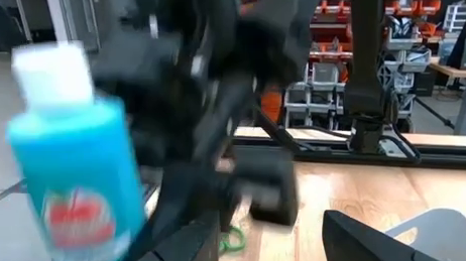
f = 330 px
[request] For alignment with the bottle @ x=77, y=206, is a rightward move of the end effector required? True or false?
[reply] false
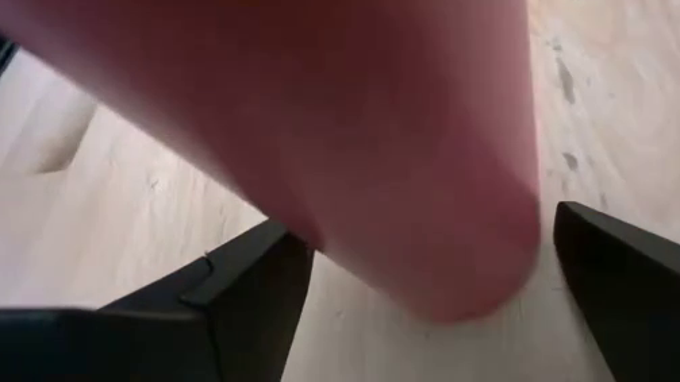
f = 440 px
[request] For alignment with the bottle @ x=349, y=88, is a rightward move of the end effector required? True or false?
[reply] false
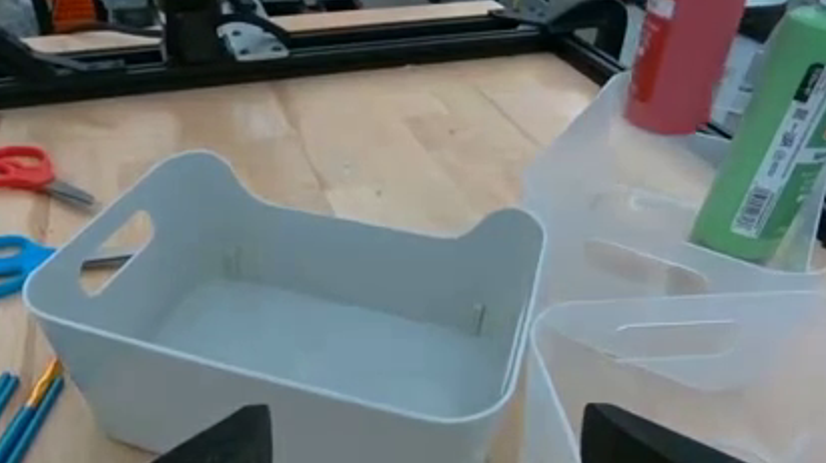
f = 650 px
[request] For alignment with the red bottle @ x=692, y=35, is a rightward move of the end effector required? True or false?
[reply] true
